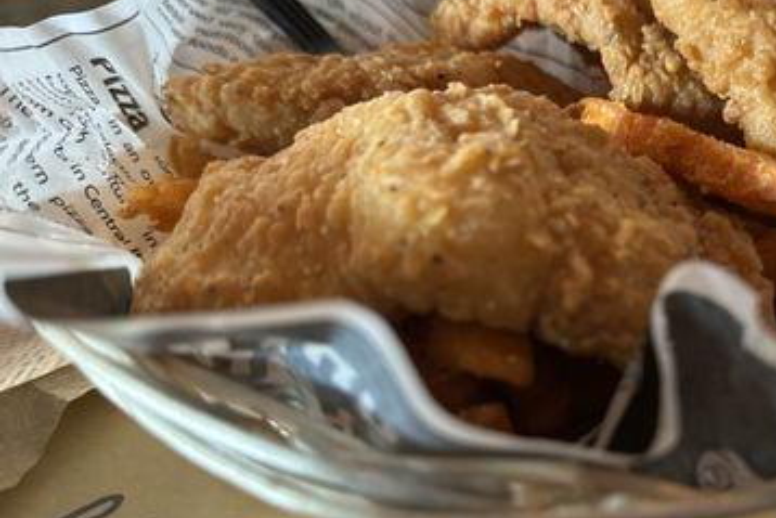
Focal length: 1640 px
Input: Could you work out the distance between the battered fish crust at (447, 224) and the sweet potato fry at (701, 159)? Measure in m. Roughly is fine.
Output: 0.08 metres
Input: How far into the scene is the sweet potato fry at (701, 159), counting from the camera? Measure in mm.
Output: 367 millimetres
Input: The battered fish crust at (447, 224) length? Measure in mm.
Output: 112 millimetres
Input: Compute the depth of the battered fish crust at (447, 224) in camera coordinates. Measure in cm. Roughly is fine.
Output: 31 centimetres
